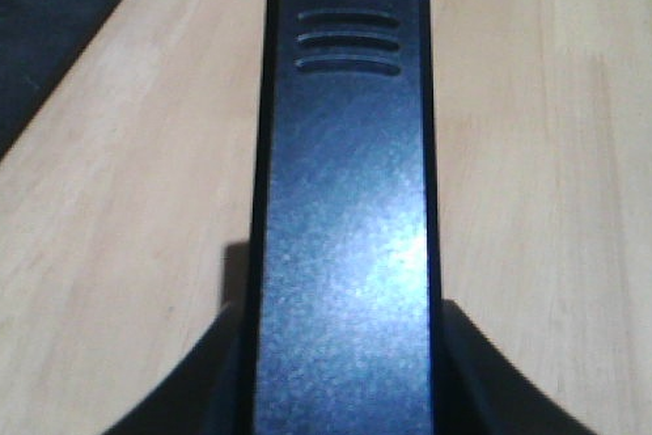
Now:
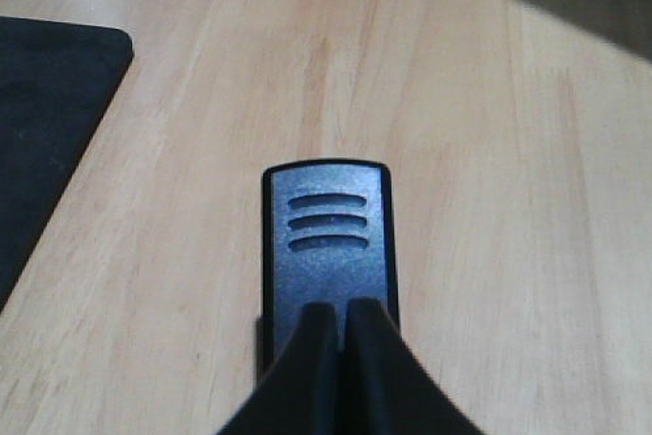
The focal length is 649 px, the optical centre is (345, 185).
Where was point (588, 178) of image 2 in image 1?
[621, 165]
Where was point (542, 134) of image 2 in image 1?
[573, 115]
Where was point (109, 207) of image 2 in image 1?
[84, 138]
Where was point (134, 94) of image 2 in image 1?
[126, 25]
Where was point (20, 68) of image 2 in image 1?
out of view
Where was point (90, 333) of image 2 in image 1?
[47, 271]
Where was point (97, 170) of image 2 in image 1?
[75, 98]
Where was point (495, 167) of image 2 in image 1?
[520, 142]
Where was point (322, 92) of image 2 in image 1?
hidden
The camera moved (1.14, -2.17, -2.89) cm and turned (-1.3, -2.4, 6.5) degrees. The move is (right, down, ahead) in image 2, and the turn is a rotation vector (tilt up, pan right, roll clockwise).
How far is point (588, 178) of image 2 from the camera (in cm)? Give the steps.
In image 1: (621, 165)
Lens distortion: small
With the camera's turn undone = (621, 165) rotated by (1.3, 2.4, -6.5) degrees = (649, 116)
Disparity in y = 116 - 178 = -62 px
Pixels from centre = 116 - 185 = -69 px
Depth = (focal length * move down - pixels from centre * move ahead) / disparity = (649 * (-2.17) - (-69) * (-2.89)) / (-62) = (-1408.33 - 199.41) / (-62) = -1607.74 / (-62) = 25.9 cm
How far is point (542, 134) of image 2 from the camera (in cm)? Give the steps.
In image 1: (573, 115)
Lens distortion: small
With the camera's turn undone = (573, 115) rotated by (1.3, 2.4, -6.5) degrees = (594, 71)
Disparity in y = 71 - 134 = -63 px
Pixels from centre = 71 - 185 = -114 px
Depth = (focal length * move down - pixels from centre * move ahead) / disparity = (649 * (-2.17) - (-114) * (-2.89)) / (-63) = (-1408.33 - 329.46) / (-63) = -1737.79 / (-63) = 27.6 cm
